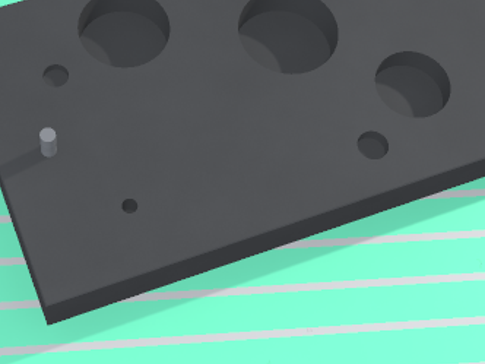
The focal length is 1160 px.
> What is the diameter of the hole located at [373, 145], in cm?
1.2 cm
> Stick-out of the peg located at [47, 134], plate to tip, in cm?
1.3 cm
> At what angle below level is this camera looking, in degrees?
65°
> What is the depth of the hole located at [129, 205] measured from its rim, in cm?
1.0 cm
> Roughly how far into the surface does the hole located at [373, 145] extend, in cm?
0.6 cm
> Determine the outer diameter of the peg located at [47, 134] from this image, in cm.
0.6 cm
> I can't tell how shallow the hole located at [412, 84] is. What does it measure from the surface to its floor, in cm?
1.1 cm
